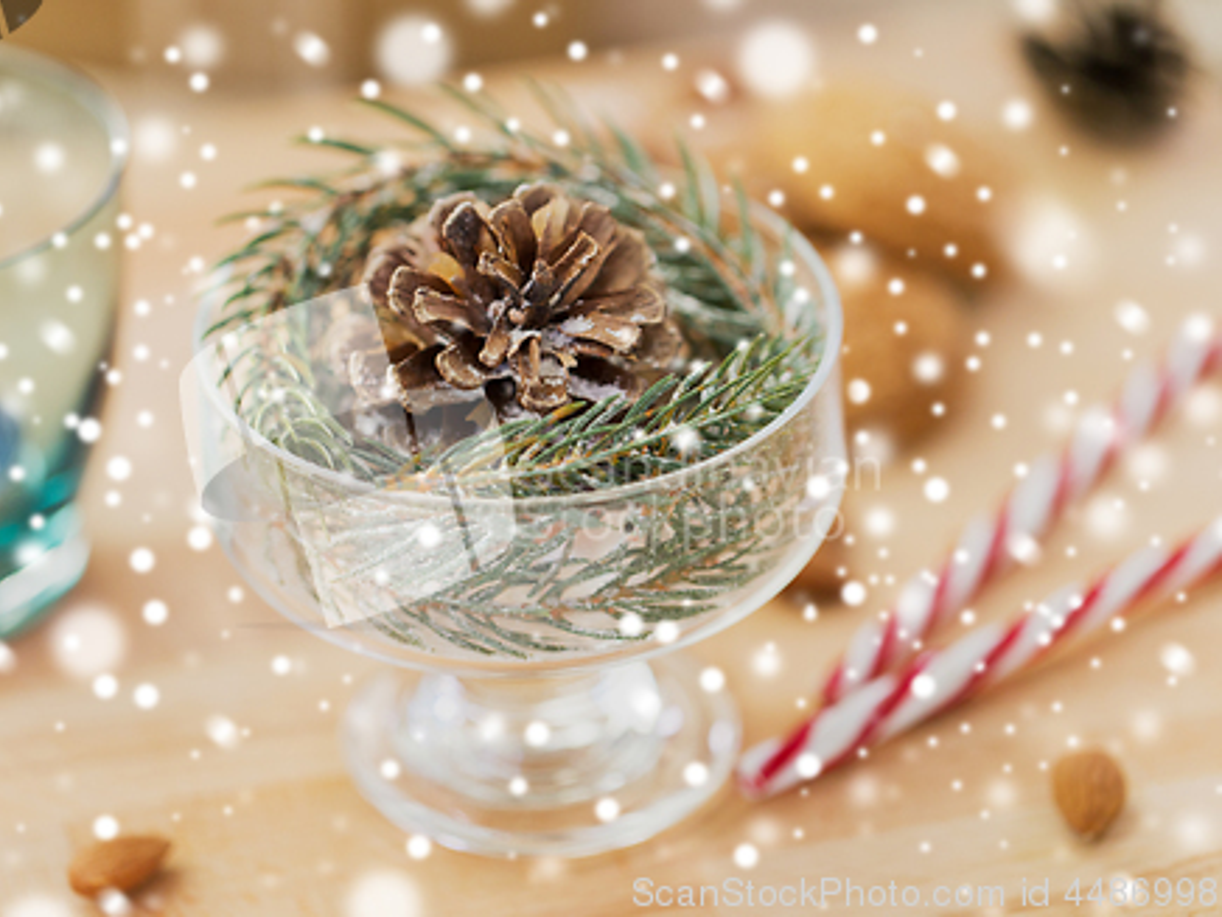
Q1. What is the distance between the camera and the point at (x=915, y=730) (cm)?
A1. 34.6 cm

Q2. Quick sanity check: the almond at pixel (x=116, y=865) more than 10 cm out from the camera?
A2. Yes

Q3. nearer the camera? the point at (x=623, y=189) or the glass dessert bowl
A3. The glass dessert bowl

Q4. depth of the pine cone at pixel (x=511, y=307)
(in cm)
A4. 31.1 cm

Q5. what depth is the glass pedestal base at pixel (x=542, y=755) at
(in cm)
A5. 35.1 cm

Q6. Distance, the glass dessert bowl at pixel (x=536, y=567) to the almond at pixel (x=116, y=865) (cm)?
A6. 8.8 cm

Q7. Give me the depth of the point at (x=623, y=581). (in cm)
A7. 29.9 cm

Q8. What's the depth of the point at (x=281, y=651) in this frame (cm)?
A8. 36.7 cm

